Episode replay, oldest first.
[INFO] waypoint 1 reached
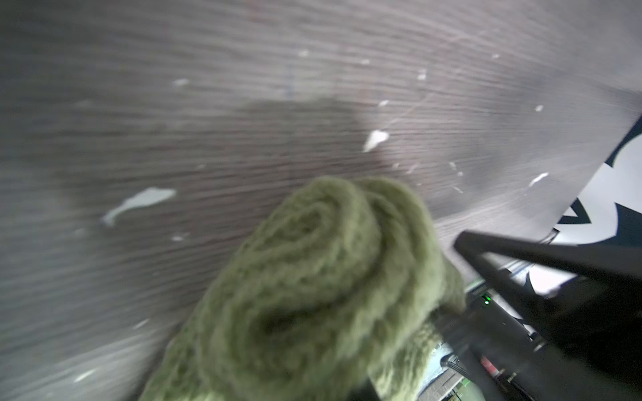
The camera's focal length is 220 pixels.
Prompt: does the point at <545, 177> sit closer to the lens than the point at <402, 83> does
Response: No

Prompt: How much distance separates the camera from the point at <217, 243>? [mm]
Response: About 73 millimetres

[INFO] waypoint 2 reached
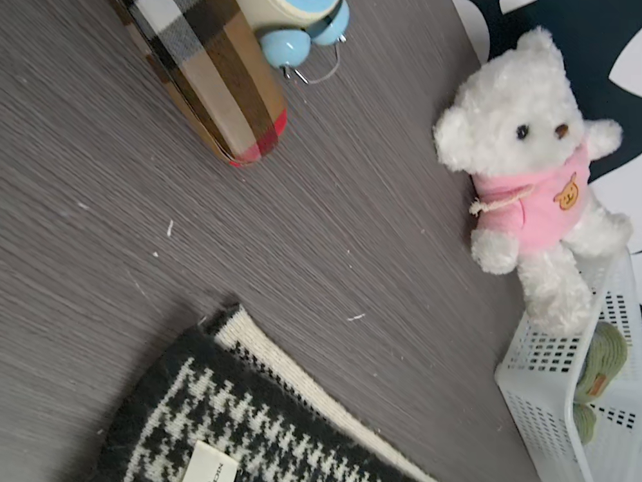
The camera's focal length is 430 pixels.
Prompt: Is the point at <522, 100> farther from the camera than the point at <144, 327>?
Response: Yes

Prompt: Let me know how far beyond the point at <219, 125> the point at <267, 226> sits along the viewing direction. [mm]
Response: About 57 millimetres

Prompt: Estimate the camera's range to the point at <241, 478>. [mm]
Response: About 292 millimetres

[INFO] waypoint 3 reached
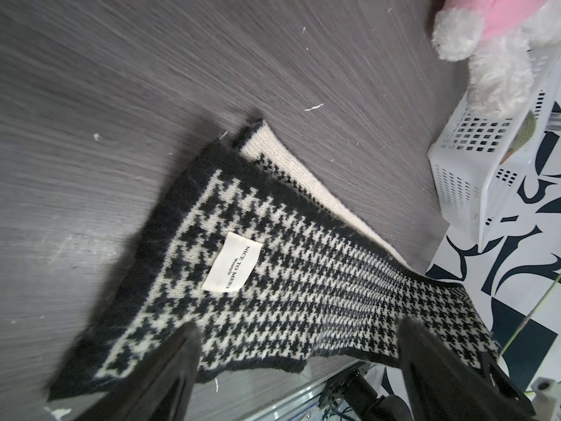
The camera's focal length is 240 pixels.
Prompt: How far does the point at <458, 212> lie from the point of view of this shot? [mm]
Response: About 454 millimetres

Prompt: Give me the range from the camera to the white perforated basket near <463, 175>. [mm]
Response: About 343 millimetres

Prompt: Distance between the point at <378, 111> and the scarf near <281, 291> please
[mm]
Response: About 223 millimetres

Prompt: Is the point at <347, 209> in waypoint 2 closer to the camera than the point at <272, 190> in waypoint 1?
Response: No

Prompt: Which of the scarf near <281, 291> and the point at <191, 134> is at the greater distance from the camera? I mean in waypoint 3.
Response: The scarf near <281, 291>

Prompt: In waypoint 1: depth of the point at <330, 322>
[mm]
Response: About 63 millimetres

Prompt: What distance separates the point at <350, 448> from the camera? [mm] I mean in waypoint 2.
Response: About 371 millimetres

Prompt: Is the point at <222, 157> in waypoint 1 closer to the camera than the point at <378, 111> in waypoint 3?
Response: Yes

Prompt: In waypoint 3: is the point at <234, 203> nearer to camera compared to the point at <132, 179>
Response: No

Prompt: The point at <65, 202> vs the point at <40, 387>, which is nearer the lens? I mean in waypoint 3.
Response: The point at <65, 202>

